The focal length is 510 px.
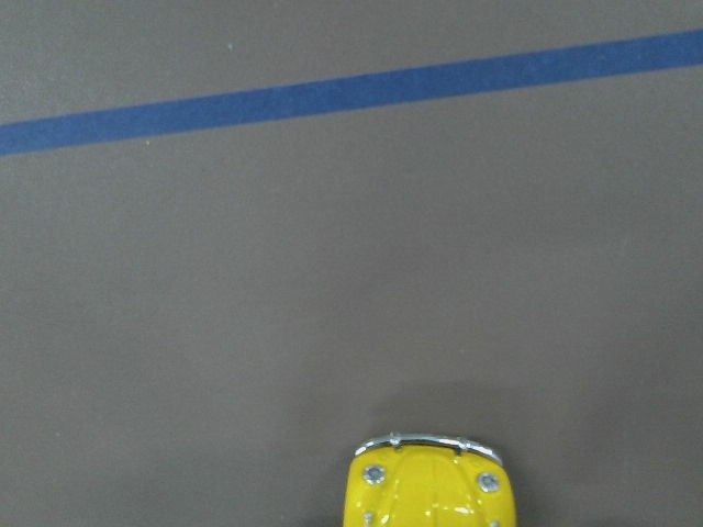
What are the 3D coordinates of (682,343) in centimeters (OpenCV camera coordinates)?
(10.0, 2.4, 15.4)

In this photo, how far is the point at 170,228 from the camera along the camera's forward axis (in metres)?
0.159

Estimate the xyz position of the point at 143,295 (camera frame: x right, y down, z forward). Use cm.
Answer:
(-6.6, 1.0, 16.1)

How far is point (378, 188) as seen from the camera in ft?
0.510

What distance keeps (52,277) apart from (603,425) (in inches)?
7.04

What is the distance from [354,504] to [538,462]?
6.2cm

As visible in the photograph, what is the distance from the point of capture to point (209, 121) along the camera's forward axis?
0.157 metres

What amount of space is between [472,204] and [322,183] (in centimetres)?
4.6

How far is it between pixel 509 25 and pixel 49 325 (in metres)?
0.170

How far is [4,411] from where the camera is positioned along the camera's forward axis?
16.6 cm

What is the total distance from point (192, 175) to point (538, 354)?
12.0 centimetres

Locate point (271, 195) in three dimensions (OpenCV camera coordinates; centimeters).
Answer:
(-2.5, -2.2, 15.7)

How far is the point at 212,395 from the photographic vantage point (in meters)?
0.162

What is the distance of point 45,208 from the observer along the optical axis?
161mm

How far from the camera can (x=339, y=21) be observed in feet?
0.503

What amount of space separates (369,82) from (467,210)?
1.91 inches

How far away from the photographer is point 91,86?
0.518ft

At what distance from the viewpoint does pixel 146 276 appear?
161mm
